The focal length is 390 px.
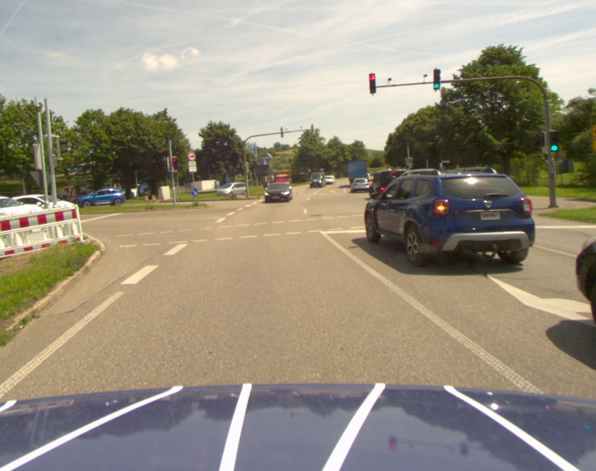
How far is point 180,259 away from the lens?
8.75 m

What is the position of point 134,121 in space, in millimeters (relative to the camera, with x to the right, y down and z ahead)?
(-20118, -13885, 44673)

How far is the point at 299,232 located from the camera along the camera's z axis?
12.9m

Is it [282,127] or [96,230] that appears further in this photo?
[282,127]

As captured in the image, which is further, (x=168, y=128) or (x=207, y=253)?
(x=168, y=128)

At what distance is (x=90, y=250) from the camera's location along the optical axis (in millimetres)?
9269

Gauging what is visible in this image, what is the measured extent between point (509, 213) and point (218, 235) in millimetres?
8669

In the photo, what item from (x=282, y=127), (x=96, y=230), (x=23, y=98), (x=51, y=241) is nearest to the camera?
(x=51, y=241)

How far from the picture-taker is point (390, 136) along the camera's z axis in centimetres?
5455

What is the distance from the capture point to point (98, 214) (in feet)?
74.7

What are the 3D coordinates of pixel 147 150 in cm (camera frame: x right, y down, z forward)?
(-1814, -1016, 4450)

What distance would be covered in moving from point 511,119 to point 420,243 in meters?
39.5

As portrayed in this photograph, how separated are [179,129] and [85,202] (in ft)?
64.9

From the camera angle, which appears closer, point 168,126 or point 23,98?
point 23,98

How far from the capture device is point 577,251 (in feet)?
29.7

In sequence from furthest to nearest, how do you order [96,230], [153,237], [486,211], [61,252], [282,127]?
[282,127]
[96,230]
[153,237]
[61,252]
[486,211]

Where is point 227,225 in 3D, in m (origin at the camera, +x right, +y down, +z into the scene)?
(-2.90, -0.43, 15.56)

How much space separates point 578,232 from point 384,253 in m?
6.33

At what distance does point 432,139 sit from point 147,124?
34.6 metres

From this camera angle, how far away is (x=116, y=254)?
962 cm

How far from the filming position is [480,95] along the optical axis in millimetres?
40485

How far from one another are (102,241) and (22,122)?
3523cm

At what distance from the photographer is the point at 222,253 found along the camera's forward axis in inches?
374
